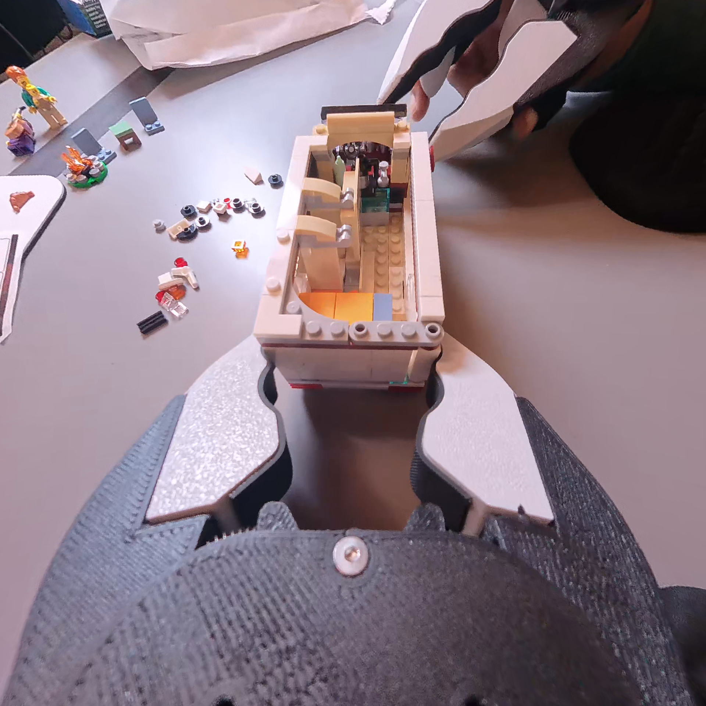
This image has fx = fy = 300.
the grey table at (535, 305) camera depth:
176 mm
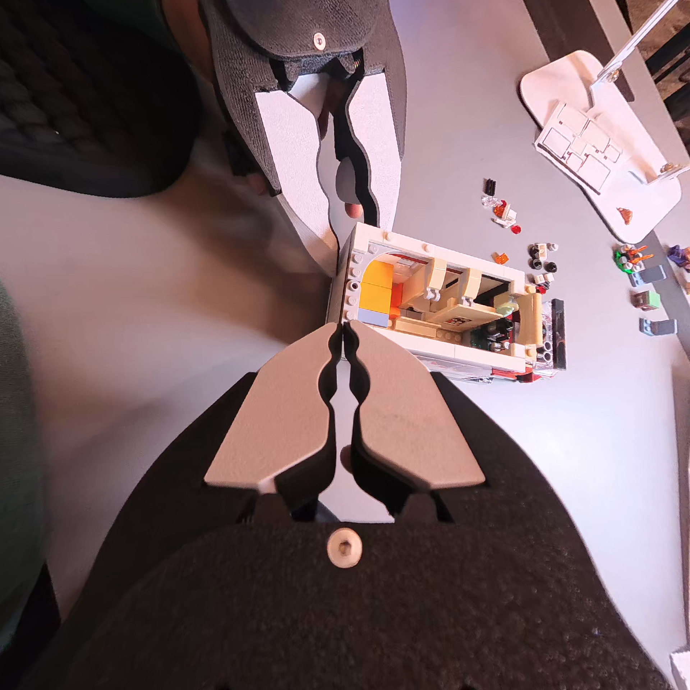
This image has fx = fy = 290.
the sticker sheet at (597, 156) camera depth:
322 mm
